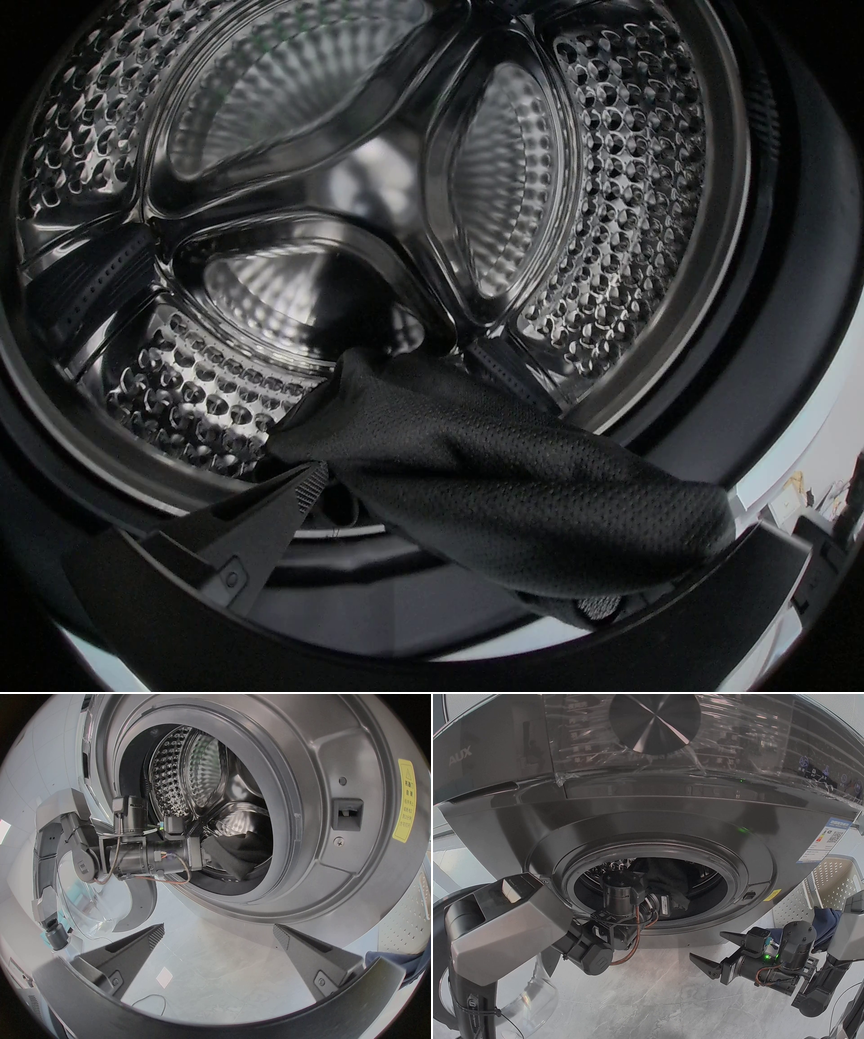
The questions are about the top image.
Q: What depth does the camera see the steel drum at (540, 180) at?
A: roughly 26 centimetres
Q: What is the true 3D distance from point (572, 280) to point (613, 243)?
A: roughly 7 centimetres
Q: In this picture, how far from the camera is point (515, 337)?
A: roughly 33 centimetres
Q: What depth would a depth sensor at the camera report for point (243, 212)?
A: roughly 16 centimetres
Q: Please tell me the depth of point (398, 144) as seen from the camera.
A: roughly 16 centimetres
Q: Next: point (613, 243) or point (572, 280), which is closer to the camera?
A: point (613, 243)
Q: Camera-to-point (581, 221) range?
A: roughly 25 centimetres
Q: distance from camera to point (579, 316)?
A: roughly 26 centimetres
